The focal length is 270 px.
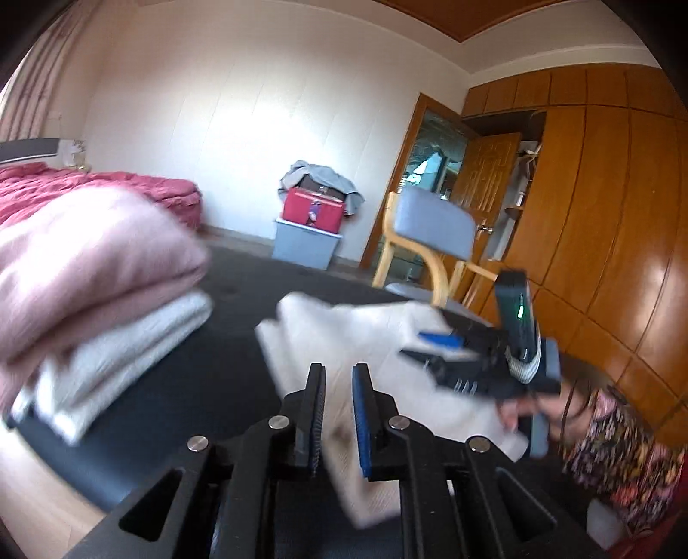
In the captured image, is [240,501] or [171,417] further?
[171,417]

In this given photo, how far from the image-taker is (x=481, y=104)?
71.37 inches

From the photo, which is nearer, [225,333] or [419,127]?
[225,333]

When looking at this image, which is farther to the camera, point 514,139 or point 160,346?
point 514,139

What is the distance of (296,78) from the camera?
6.043 ft

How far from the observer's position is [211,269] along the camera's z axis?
1.322 ft

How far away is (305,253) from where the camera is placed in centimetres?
225.3

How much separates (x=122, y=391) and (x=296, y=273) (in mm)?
399

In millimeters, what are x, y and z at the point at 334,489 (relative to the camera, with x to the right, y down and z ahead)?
(-3, 130, 147)

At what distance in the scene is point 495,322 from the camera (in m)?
1.580

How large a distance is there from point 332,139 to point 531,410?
2564 millimetres

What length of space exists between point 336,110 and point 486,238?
183.6 centimetres

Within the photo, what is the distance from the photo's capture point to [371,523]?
0.127m

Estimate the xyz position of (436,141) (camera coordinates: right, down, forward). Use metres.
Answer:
(1.111, -1.804, 2.486)

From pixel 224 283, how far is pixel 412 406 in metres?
0.313

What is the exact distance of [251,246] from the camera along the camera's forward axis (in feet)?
7.458

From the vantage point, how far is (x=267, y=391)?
0.217 m
